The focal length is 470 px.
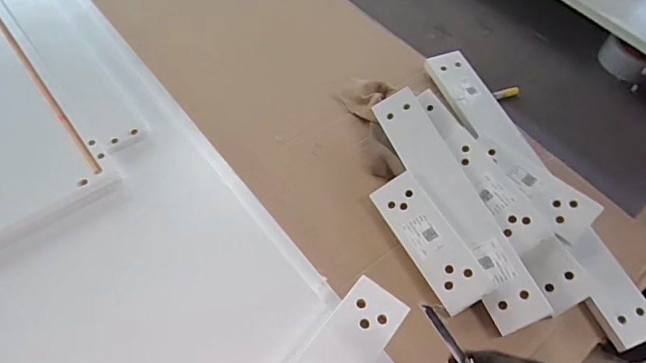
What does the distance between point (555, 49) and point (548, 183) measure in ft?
1.430

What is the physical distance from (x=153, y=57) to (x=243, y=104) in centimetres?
20.4

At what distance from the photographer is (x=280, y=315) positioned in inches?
22.47

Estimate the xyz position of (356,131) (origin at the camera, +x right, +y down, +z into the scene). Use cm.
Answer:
(5.4, -8.2, 77.1)

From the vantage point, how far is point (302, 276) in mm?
583

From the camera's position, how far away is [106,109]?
0.711 metres

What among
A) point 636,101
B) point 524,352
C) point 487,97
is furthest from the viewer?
point 636,101

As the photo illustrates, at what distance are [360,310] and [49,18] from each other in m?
0.735

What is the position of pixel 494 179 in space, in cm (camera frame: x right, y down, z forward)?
(24.9, -0.2, 68.0)

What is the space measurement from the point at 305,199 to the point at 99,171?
0.947 ft

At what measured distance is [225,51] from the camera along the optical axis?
0.902m

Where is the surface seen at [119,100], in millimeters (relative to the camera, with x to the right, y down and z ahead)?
(-318, -126, 730)

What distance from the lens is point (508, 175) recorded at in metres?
0.691

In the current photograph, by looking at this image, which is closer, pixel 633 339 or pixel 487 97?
pixel 633 339

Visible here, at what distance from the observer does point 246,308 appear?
587mm

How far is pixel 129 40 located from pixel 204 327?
1.868 ft

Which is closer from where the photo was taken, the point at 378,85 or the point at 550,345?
the point at 550,345

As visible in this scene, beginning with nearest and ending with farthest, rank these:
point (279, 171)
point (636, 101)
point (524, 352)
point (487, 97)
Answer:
point (524, 352), point (279, 171), point (487, 97), point (636, 101)

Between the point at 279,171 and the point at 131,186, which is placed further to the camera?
the point at 279,171

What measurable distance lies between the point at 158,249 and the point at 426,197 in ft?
1.228

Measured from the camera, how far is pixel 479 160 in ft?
2.291

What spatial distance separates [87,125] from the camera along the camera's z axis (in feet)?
2.235

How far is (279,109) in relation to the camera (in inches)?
31.95
